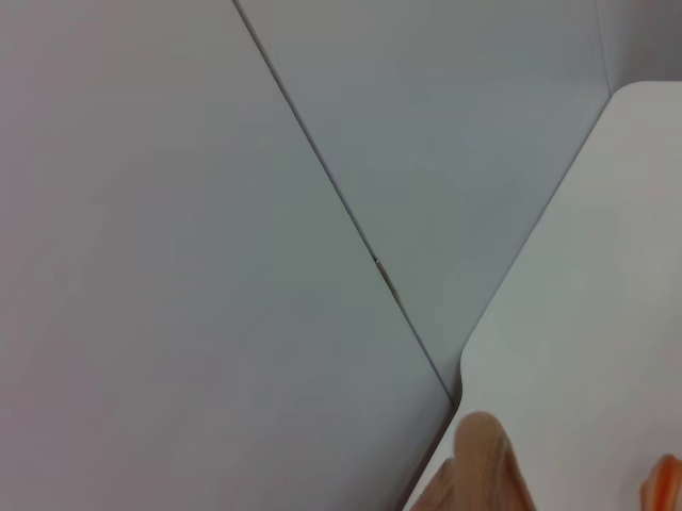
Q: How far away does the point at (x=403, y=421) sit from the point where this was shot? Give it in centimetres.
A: 52.6
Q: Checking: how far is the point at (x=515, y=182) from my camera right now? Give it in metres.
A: 0.591
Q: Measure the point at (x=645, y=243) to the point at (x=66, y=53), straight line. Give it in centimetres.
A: 48.1
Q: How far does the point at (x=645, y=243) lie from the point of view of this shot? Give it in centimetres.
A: 56.3
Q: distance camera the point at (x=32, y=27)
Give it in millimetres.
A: 267
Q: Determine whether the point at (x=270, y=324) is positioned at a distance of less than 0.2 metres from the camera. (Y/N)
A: N.
